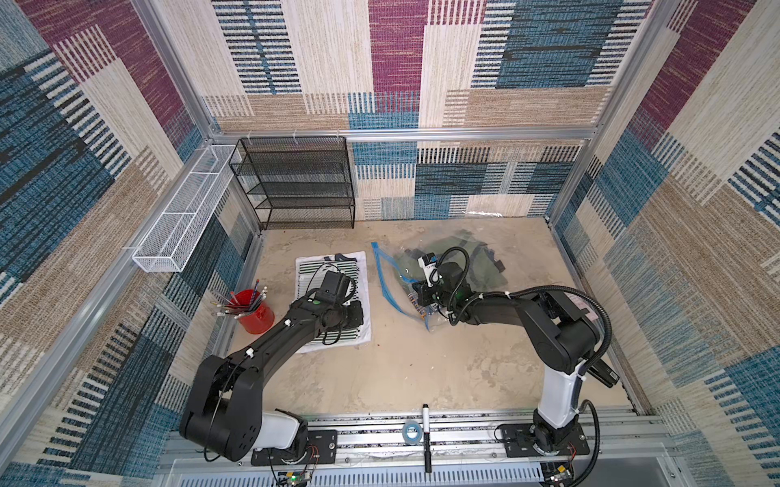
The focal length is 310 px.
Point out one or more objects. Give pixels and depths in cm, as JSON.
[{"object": "pens in red cup", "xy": [236, 309], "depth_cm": 88.5}, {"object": "black mesh shelf rack", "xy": [288, 182], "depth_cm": 112.2}, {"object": "blue tape roll", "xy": [410, 441], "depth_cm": 75.6}]
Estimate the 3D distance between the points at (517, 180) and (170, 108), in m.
1.092
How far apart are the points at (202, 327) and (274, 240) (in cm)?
40.0
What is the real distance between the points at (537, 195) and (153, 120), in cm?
121.6
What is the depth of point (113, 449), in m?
0.620
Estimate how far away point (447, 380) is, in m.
0.852
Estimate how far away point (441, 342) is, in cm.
92.1
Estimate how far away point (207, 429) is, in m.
0.428
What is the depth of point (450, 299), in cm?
77.0
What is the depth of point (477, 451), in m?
0.745
